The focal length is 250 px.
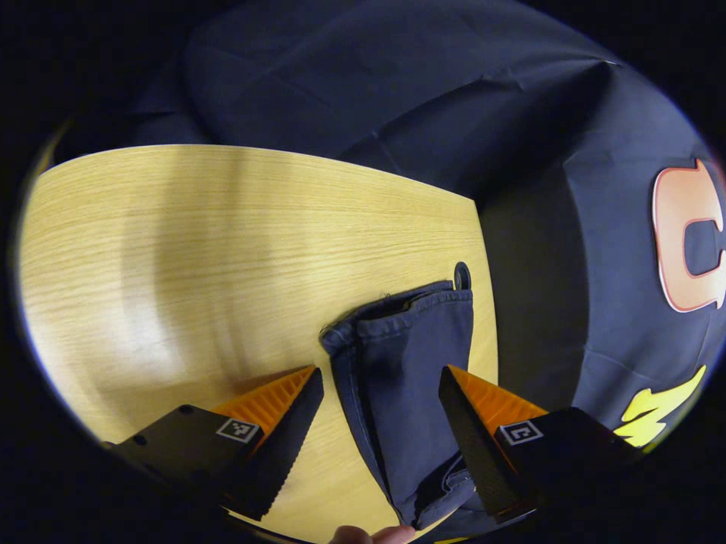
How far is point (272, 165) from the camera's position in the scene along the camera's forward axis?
0.464ft

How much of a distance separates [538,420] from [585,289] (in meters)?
0.36

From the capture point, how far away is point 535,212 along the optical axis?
32.7 centimetres

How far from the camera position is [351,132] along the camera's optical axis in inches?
16.78

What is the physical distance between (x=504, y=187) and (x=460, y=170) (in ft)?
0.34

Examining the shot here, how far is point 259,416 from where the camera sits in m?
0.08

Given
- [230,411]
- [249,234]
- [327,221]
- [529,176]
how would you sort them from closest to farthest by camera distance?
1. [230,411]
2. [249,234]
3. [327,221]
4. [529,176]

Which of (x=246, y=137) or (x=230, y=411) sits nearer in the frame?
(x=230, y=411)

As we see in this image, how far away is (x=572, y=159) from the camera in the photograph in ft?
0.80

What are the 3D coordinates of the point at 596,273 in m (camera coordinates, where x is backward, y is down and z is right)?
(-0.249, 0.001, 0.366)

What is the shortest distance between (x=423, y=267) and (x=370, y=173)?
0.401 ft

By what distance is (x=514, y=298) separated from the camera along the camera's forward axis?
1.251ft

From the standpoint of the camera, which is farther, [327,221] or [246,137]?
[246,137]

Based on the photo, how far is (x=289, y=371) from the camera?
132mm

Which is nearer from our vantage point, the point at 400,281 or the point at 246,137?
the point at 400,281

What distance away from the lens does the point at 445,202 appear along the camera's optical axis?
32.2cm

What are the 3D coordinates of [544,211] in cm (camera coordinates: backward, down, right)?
(-31.1, -12.0, 30.0)

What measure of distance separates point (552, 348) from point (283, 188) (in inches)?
18.83

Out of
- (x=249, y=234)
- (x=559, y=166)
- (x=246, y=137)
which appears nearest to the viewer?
(x=249, y=234)

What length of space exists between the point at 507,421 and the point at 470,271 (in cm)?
30.2

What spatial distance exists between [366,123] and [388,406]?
0.52 meters

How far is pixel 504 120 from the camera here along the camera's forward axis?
31.3 centimetres

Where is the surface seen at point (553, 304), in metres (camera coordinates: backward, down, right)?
(-0.316, 0.063, 0.322)
